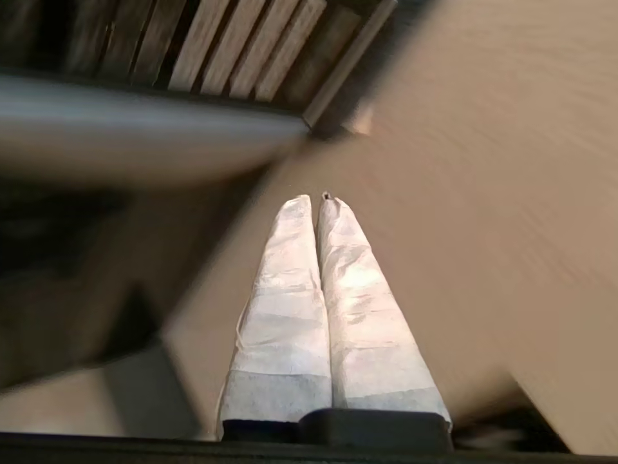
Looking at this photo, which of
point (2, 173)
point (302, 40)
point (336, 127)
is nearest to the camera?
point (2, 173)

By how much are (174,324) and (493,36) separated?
457mm

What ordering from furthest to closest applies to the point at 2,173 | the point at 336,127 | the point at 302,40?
1. the point at 336,127
2. the point at 302,40
3. the point at 2,173

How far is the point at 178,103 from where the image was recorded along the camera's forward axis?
228mm

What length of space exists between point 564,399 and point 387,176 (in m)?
0.172

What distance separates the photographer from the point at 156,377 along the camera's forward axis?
0.542 m

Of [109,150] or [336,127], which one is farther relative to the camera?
[336,127]

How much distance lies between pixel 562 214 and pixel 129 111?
0.784 ft

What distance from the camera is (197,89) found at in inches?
9.05

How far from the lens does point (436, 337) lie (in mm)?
297

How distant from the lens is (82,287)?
329mm

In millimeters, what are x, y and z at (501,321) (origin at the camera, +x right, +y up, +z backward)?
(118, -55, -267)

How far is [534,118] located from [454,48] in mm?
65

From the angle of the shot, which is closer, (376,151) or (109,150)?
(109,150)

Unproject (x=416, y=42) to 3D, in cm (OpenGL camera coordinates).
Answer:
(6.9, 12.4, -27.8)

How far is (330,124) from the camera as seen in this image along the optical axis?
1.076ft

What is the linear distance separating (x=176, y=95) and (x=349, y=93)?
0.138m

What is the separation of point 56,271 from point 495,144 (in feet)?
1.020

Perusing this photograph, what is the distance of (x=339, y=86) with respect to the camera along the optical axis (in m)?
0.315

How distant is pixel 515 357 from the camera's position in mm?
265

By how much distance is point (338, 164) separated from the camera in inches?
13.04

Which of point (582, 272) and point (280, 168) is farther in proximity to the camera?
point (280, 168)

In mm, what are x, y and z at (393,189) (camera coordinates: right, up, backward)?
(59, 31, -304)
